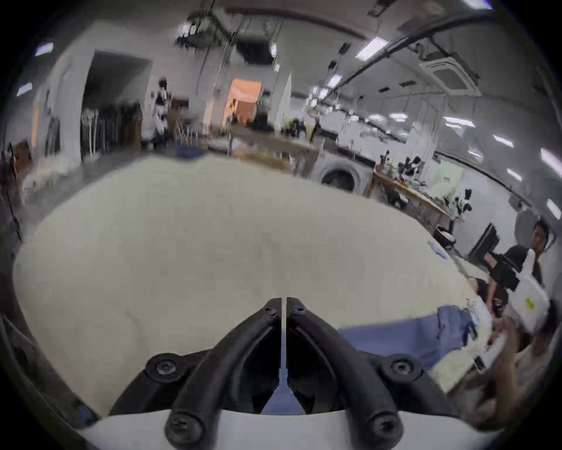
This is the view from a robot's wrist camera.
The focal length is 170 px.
| line length the surface at [253, 79] to the surface at [261, 290] | 6893 mm |
| the surface at [214, 103] camera distance | 4630 mm |
| lens-to-surface at [183, 207] distance | 402 mm |
| the surface at [253, 79] to the surface at [186, 102] depth separation | 788 mm |
